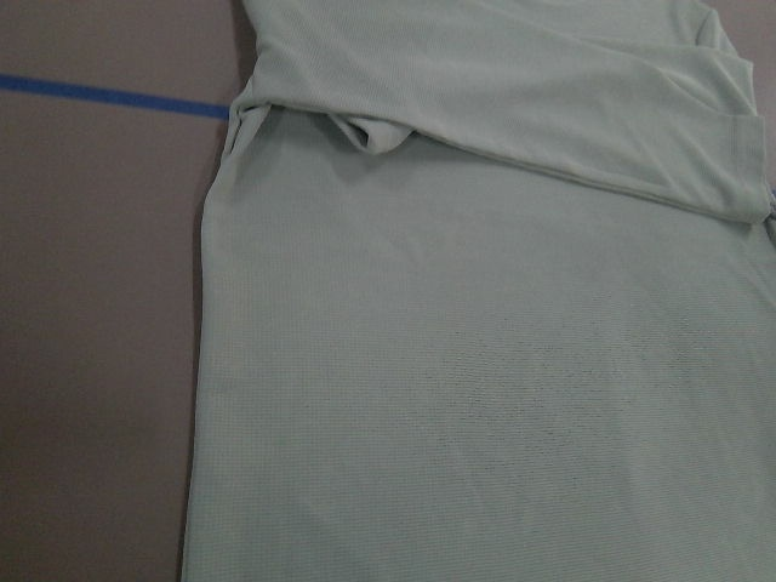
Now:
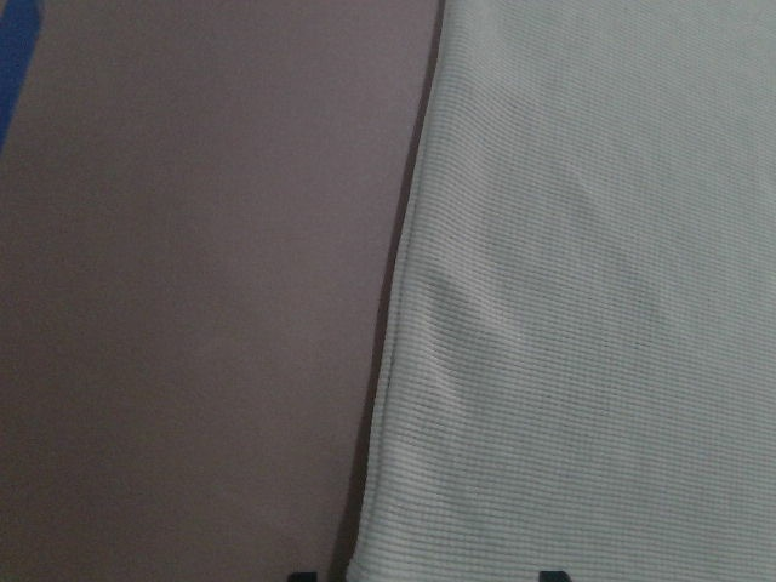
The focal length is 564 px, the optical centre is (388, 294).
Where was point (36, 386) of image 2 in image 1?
out of view
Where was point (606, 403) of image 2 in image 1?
out of view
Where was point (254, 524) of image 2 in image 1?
out of view
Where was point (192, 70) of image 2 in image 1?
[13, 542]
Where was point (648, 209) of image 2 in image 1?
[364, 513]
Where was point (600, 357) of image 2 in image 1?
out of view
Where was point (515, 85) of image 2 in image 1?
[254, 458]
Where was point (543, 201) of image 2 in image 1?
[284, 540]
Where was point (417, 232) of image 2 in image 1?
out of view
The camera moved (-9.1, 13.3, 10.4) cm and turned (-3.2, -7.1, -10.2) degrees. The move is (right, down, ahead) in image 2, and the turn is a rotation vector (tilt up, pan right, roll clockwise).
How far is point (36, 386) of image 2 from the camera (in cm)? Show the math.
In image 1: out of view, so can't triangulate
Depth ≈ 13.9 cm
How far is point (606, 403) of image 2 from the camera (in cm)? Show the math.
In image 1: out of view, so can't triangulate
Depth ≈ 18.8 cm
